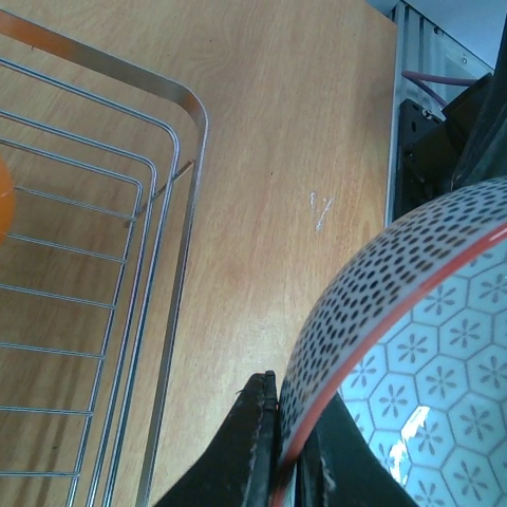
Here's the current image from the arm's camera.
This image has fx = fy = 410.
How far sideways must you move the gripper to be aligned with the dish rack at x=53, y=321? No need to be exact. Left: 145 millimeters.
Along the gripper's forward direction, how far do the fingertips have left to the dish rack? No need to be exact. 133 millimeters.
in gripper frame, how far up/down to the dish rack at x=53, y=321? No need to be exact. Down: 77 millimeters.
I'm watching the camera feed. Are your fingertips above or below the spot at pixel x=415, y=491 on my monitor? Above.
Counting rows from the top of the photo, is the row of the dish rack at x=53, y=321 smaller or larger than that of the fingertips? Smaller.
